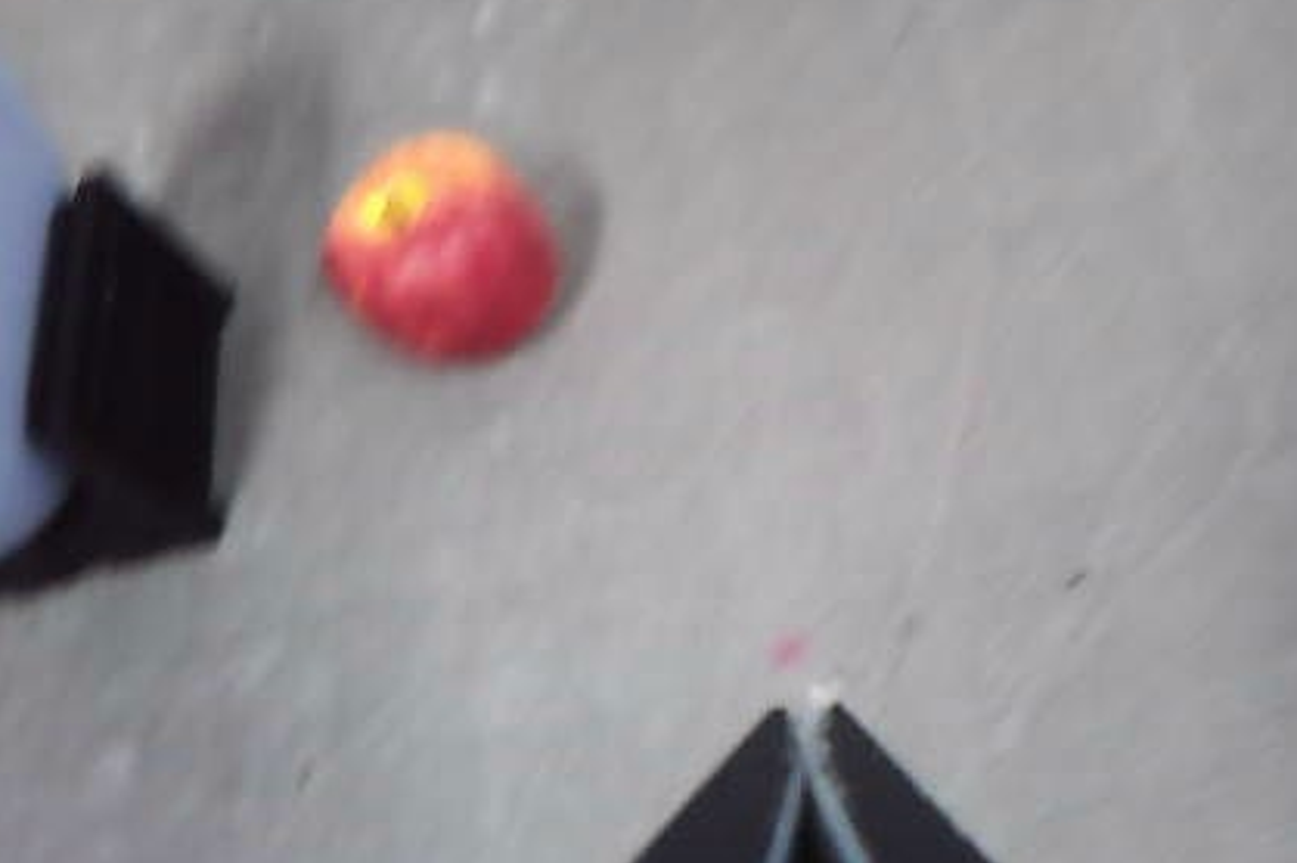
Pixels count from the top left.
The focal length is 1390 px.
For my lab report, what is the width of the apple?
7.6cm

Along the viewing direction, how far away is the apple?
45.7cm

